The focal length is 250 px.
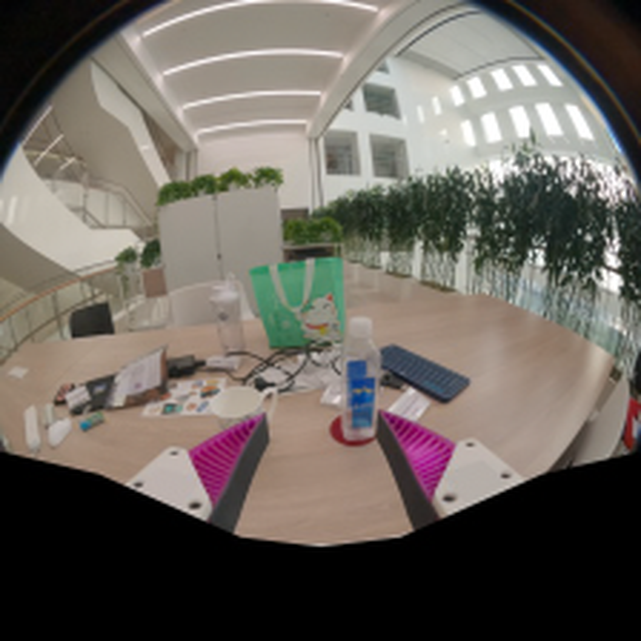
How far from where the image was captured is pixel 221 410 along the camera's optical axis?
350 mm

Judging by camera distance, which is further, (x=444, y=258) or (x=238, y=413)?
(x=444, y=258)

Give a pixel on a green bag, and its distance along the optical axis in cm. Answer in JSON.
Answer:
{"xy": [296, 296], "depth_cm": 71.4}

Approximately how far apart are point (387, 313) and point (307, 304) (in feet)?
1.569

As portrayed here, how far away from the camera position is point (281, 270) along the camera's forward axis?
70.6 cm

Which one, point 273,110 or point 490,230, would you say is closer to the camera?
point 490,230

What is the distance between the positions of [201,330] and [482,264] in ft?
8.664

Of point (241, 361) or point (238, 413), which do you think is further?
point (241, 361)

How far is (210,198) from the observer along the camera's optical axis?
2.549 meters

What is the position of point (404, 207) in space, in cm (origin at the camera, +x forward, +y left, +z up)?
(317.6, -118.0, 159.1)

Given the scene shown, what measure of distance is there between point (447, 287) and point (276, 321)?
8.791 ft

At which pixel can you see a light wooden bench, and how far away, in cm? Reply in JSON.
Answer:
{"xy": [487, 359], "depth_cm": 60.4}

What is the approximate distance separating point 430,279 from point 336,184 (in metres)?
5.477

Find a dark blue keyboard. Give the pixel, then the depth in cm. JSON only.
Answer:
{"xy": [424, 373], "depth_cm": 56.0}

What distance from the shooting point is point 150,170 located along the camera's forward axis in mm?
4258

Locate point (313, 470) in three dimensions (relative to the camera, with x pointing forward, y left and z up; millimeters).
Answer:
(335, 14, -234)

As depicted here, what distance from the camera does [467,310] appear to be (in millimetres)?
1055

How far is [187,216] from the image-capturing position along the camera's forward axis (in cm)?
252.7

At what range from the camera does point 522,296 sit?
1.861 metres

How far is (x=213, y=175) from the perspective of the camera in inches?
101.80
